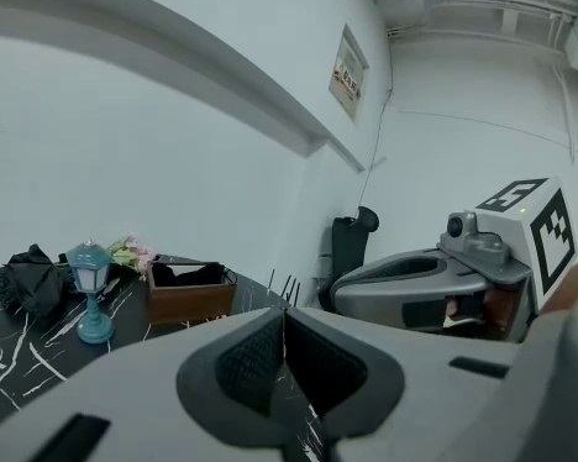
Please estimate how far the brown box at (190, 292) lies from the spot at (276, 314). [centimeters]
34.4

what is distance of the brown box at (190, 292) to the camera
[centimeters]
36.3

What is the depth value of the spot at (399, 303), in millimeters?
106

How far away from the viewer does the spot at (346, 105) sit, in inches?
41.6

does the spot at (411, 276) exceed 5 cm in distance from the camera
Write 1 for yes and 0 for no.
1

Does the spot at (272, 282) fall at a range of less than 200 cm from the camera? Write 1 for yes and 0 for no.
1

